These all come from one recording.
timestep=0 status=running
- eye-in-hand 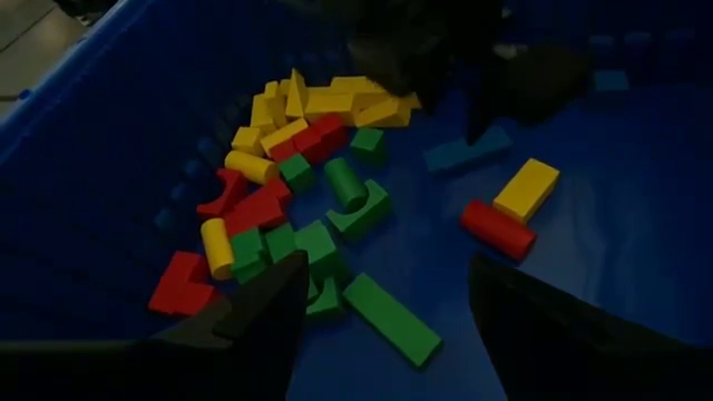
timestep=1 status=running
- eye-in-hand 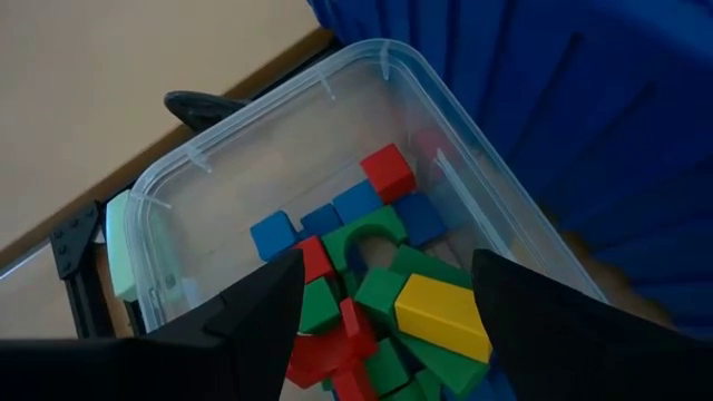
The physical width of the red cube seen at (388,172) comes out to 0.031 metres.
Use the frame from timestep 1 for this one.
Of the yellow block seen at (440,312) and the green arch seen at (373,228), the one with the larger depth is the green arch.
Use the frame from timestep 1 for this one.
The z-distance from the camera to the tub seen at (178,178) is 0.210 metres.
